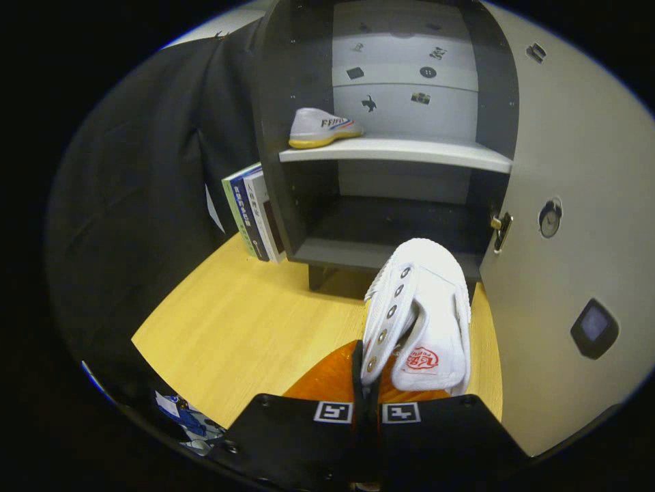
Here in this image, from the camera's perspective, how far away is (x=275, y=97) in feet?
0.826

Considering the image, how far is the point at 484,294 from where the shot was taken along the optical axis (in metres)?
0.382

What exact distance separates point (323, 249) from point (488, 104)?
18.20 inches

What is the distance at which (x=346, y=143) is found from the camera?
0.317 metres

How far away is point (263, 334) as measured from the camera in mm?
399

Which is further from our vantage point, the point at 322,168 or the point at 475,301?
the point at 322,168

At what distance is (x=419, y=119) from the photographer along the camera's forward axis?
0.408 metres

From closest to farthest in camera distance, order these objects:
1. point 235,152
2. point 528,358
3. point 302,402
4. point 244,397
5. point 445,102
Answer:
1. point 302,402
2. point 528,358
3. point 244,397
4. point 445,102
5. point 235,152

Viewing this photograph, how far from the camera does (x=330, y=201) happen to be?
54.9cm

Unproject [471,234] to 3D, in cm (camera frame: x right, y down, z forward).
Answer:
(28.3, -3.1, 37.7)

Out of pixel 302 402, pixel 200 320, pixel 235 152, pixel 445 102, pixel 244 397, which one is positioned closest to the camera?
pixel 302 402

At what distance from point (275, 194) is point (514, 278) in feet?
1.149

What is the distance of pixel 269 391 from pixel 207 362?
0.163m

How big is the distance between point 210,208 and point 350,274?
2.687ft

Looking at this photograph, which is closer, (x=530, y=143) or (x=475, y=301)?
(x=530, y=143)

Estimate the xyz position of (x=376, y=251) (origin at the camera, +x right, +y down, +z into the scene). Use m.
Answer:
(0.084, 0.011, 0.381)

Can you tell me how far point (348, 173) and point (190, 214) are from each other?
2.396 feet

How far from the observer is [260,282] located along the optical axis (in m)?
0.530

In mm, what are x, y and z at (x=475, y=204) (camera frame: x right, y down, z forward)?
(327, -113, 418)

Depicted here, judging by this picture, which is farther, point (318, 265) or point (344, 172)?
point (344, 172)

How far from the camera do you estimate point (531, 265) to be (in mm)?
155

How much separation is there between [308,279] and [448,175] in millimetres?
446

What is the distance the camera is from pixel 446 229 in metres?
0.406
